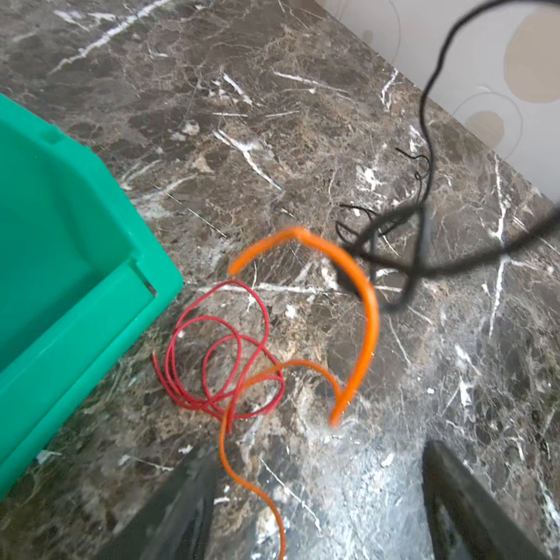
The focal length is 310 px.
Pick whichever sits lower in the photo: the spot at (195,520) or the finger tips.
the spot at (195,520)
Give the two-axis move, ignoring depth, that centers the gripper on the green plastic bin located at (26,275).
150 millimeters to the left / 17 millimeters up
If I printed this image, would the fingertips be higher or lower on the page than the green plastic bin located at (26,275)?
lower
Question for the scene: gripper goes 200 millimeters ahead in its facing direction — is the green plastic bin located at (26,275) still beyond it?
no
